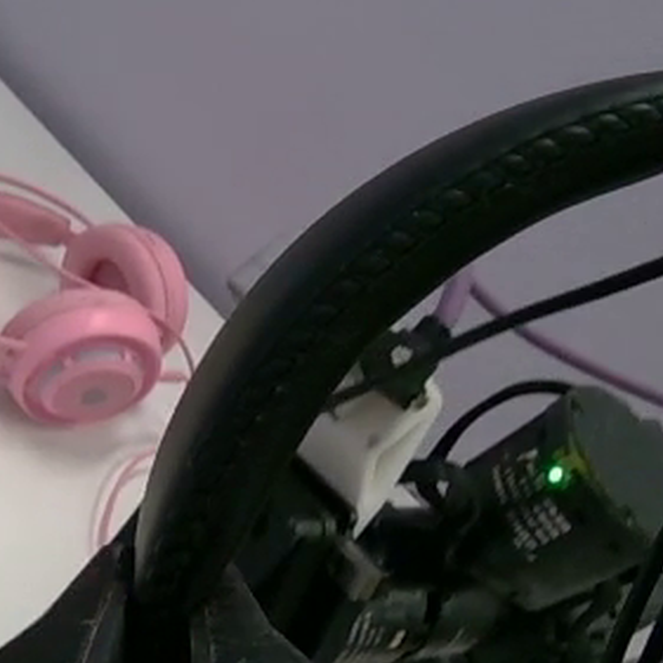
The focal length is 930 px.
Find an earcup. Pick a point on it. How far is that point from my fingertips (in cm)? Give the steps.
Where the fingertips would meet: pixel (164, 564), depth ≈ 14.9 cm
Earcup: pixel (86, 366), depth ≈ 57.1 cm
Forward = object depth − fingertip depth = 57.1 − 14.9 = 42.2 cm
Right of the fingertips ≈ -6.5 cm
Down from the fingertips ≈ -7.6 cm
Total distance = √(forward² + right² + down²) = √(42.2² + (-6.5)² + (-7.6)²) = 43.4 cm
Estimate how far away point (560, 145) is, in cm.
10.1
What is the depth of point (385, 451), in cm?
26.6
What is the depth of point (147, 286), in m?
0.627
